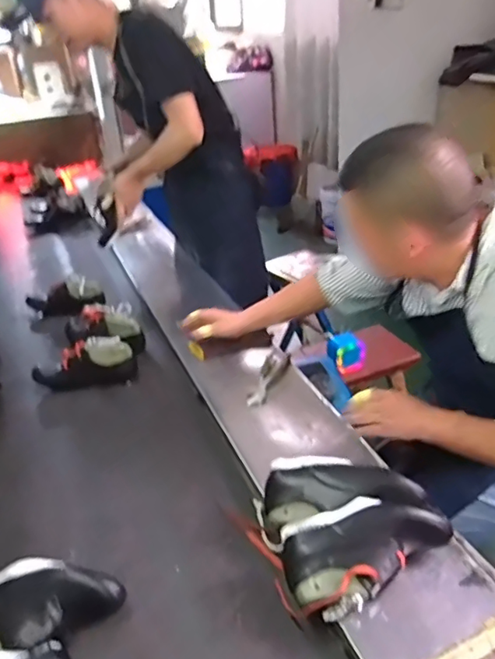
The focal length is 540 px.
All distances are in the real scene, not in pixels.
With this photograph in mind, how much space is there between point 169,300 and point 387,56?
1355 millimetres

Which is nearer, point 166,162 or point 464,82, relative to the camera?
point 166,162

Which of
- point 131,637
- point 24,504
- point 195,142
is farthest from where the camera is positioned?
point 195,142

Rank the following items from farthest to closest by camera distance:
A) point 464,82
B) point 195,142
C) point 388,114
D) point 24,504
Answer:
point 388,114 > point 464,82 > point 195,142 > point 24,504

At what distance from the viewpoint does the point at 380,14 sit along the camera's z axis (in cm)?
212.3

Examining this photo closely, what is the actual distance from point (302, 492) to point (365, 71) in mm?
2051

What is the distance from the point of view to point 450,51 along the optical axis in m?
2.156

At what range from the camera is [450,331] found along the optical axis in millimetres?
951

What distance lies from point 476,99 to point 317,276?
139.7 cm

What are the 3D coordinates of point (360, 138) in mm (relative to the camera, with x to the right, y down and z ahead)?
(541, -916, 2571)

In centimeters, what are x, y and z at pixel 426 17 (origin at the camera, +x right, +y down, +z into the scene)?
(70.2, -122.2, 210.3)

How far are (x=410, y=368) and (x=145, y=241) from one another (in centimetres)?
111.0

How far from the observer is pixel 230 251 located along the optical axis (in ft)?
5.718

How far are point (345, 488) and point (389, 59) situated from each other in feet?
6.522

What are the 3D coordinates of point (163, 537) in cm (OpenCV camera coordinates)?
(-13.6, 33.7, 87.4)

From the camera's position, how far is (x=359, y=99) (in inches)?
95.91

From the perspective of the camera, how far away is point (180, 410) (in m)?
1.183

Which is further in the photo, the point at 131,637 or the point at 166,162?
the point at 166,162

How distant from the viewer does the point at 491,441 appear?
0.850 meters

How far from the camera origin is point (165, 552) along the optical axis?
2.783 feet

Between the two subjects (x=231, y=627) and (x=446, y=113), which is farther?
(x=446, y=113)

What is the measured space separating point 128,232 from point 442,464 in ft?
4.860

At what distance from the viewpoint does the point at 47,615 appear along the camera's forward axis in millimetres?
735
